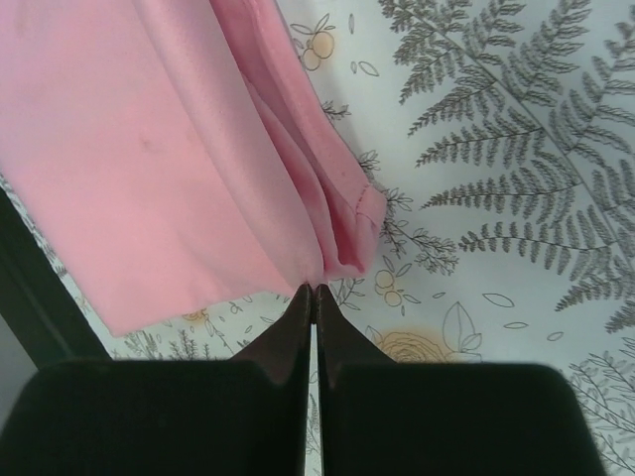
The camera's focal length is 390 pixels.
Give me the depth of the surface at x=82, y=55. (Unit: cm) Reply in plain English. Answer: The camera is separated from the surface at x=82, y=55 by 18.4 cm.
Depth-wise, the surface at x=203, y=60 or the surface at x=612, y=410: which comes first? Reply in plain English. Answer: Of the surface at x=203, y=60 and the surface at x=612, y=410, the lower depth value goes to the surface at x=203, y=60.
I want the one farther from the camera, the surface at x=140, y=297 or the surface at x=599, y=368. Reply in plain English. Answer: Of the surface at x=140, y=297 and the surface at x=599, y=368, the one sitting further away is the surface at x=140, y=297.
